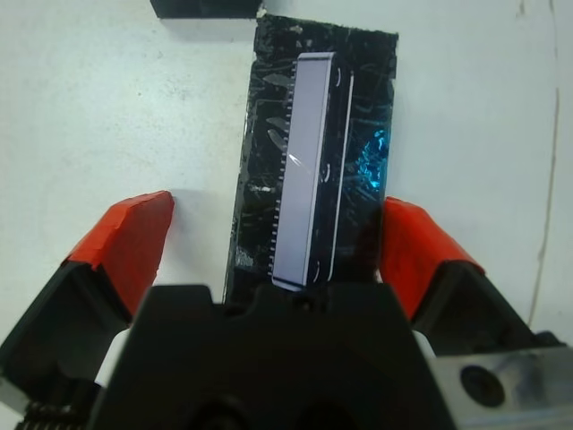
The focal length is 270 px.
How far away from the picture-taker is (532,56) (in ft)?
0.428

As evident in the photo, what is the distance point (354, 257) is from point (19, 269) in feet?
0.482

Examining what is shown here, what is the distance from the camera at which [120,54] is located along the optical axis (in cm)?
12.1

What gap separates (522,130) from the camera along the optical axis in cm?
12.9

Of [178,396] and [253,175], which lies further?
[253,175]

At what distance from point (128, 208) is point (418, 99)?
0.134m

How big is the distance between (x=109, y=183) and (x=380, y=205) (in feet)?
0.381

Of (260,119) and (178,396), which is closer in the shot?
(178,396)

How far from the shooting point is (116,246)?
0.267 ft

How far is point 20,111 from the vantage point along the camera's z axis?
12.0 cm

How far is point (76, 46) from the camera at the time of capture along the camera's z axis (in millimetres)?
120

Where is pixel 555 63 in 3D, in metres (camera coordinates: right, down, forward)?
(0.149, -0.085, 0.132)

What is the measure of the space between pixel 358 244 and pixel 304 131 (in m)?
0.047

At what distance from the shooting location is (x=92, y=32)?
12.0cm

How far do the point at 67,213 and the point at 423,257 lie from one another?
0.472ft

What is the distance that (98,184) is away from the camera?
121mm

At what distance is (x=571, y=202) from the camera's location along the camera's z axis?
0.424 feet

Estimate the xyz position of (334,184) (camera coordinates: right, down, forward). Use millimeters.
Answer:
(24, -16, 101)

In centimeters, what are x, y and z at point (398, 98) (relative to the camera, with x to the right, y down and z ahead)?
(6.1, -5.9, 12.6)

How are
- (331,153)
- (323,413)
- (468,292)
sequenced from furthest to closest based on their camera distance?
(331,153) > (468,292) > (323,413)

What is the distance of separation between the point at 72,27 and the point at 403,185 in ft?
0.553

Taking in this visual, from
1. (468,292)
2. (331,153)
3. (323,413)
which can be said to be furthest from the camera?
(331,153)

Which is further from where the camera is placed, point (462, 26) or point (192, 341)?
point (462, 26)
